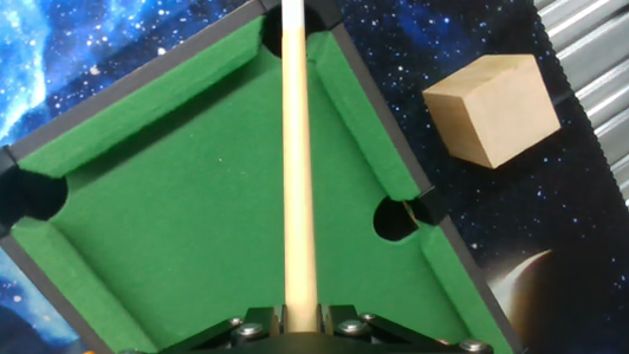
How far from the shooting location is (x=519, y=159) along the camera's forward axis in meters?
0.442

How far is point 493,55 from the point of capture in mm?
398

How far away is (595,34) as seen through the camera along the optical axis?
441 mm

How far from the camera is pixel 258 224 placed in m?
0.342

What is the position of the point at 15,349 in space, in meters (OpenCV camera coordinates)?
(-0.205, 0.119, 0.370)

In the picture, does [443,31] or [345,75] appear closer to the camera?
[345,75]

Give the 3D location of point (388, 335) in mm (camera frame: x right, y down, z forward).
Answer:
(20, 43, 146)

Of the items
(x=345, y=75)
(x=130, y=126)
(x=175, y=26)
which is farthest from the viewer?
(x=175, y=26)

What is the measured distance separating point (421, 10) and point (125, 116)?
0.229 m

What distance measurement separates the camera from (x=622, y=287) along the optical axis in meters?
0.498

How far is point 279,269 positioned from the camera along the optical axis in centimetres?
35.1

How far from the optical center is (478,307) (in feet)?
1.233

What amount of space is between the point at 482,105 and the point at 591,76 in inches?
6.01

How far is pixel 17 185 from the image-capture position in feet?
0.983

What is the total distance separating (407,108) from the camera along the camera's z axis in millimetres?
409

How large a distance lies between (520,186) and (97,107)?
0.334 metres

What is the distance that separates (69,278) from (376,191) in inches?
7.63

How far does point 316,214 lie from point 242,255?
0.054 metres

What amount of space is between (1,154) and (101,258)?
0.268 feet

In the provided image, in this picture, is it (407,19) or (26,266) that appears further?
(407,19)

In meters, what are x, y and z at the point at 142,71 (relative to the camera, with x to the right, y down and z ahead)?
(-0.094, -0.057, 0.290)

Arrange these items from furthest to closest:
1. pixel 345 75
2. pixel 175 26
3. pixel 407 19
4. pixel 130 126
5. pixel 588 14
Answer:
pixel 588 14
pixel 407 19
pixel 175 26
pixel 345 75
pixel 130 126

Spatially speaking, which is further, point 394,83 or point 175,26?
point 394,83
